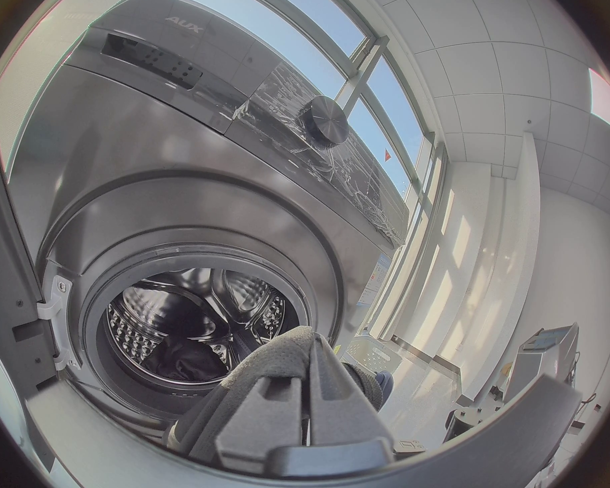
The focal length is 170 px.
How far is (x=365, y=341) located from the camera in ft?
2.891

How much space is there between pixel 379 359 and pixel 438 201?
2186 mm

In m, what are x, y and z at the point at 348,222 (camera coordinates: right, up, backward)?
(0.061, 0.030, -0.239)

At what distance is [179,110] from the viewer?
0.099 metres

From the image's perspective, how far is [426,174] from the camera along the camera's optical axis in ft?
6.324

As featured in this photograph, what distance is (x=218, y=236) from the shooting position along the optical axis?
0.159 metres

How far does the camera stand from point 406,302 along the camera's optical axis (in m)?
2.011

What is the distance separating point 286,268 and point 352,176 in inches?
5.74

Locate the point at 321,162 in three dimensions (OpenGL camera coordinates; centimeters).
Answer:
(1.8, 9.1, -18.1)

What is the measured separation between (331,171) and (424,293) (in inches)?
96.12

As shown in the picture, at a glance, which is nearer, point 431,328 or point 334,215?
point 334,215

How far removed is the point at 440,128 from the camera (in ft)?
5.446

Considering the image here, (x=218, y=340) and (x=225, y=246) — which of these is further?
(x=218, y=340)

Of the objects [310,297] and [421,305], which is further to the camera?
[421,305]

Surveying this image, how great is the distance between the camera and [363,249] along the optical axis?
27.7 cm

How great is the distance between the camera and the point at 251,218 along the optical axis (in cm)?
17.2

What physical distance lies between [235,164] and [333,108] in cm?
12.6

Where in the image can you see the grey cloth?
(274, 355)
